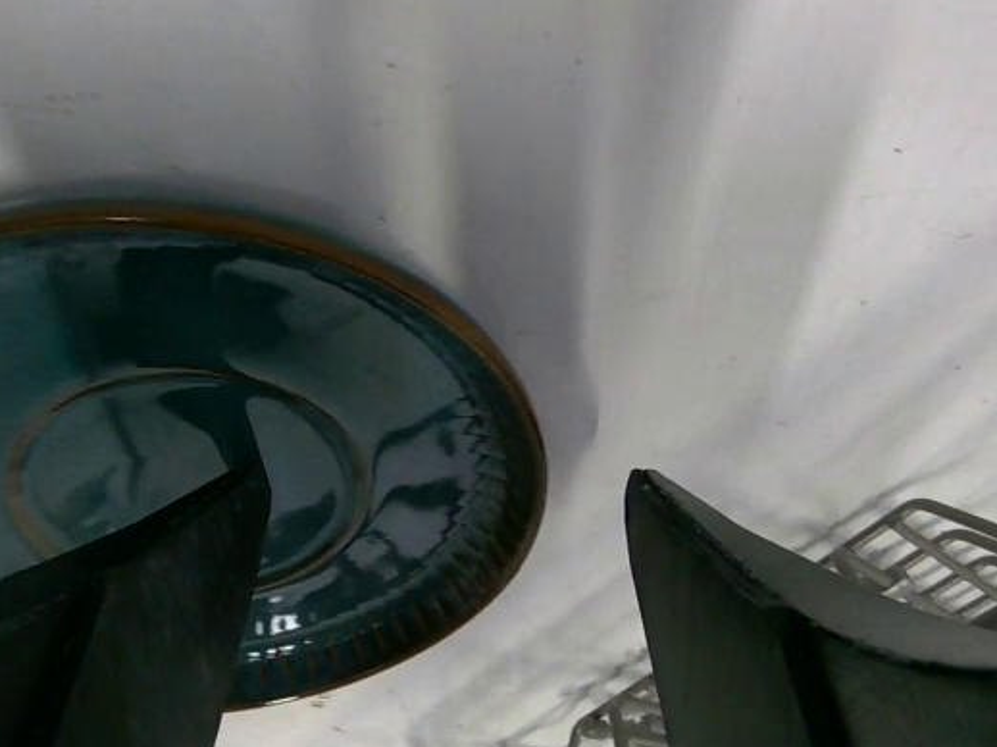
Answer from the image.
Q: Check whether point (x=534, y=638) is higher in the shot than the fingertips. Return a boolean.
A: false
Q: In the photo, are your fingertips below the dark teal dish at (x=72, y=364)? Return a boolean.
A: true
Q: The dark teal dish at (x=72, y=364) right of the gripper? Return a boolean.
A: false
